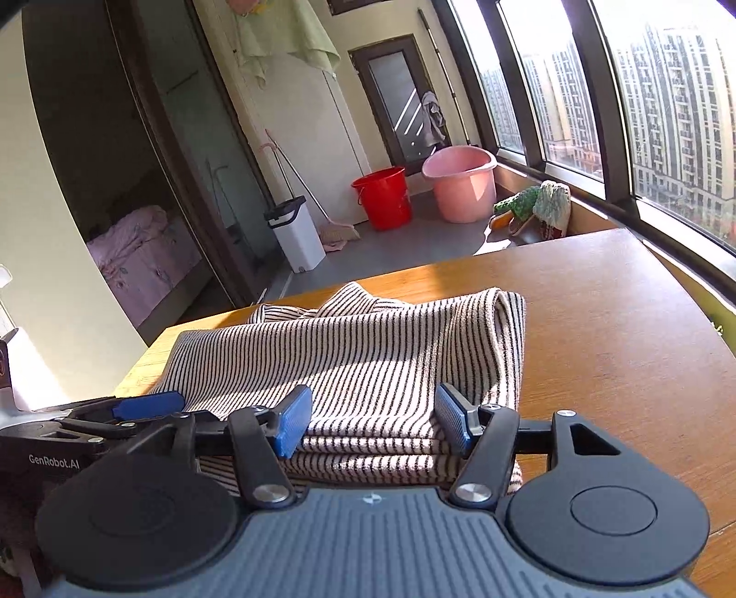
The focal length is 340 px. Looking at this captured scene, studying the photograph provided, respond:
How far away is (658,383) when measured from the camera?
127 millimetres

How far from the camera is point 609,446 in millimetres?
62

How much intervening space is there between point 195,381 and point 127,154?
208.0 cm

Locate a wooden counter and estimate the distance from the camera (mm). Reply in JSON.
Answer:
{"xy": [598, 322], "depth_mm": 179}

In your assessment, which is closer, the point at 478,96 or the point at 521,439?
the point at 521,439

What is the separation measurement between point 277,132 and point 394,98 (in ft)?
2.627

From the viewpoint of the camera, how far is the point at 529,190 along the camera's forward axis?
4.348ft

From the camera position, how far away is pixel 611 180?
0.863 meters

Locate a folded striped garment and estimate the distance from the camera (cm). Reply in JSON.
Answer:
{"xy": [368, 350], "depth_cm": 16.5}

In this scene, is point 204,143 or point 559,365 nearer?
point 559,365

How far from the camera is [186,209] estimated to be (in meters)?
1.309

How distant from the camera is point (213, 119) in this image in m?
1.798

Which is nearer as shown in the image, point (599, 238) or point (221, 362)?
point (221, 362)

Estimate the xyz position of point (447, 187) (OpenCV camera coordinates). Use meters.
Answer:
(0.388, -0.654, 1.683)

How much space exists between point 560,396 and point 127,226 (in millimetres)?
2033

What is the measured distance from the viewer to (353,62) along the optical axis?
181.9cm

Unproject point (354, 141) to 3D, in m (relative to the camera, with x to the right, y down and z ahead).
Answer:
(-0.124, -1.126, 2.063)

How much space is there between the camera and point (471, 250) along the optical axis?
148.2cm

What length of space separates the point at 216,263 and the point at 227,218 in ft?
2.132
